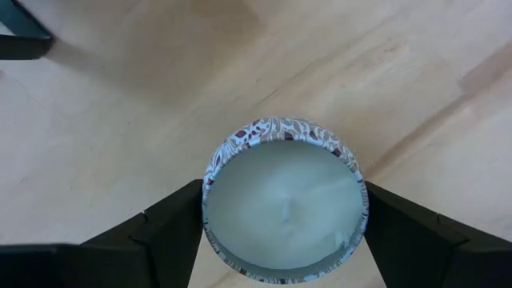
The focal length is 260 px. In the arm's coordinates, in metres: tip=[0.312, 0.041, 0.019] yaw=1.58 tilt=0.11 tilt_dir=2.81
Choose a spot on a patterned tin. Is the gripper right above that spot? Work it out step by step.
Patterned tin: at (285, 212)
Spot straight below the gripper: (282, 191)
Offset right in the image ≈ -0.001 m
Offset up in the image ≈ 0.001 m
Image right, in the arm's axes = (cos(yaw), sin(yaw)) = (cos(1.58), sin(1.58)) = (-0.009, 1.000)
Image up, in the arm's axes = (-sin(yaw), cos(yaw)) = (-1.000, -0.009)
Move = offset right · image right + offset up · image up = -0.001 · (-0.009, 1.000) + 0.001 · (-1.000, -0.009) = (-0.001, -0.001) m
Target = tip + move = (0.312, 0.041) + (-0.001, -0.001) = (0.311, 0.040) m
Distance to move = √((-0.001)² + (-0.001)²) = 0.001 m
Lined up (within 0.02 m)? 0.001 < 0.02, so yes
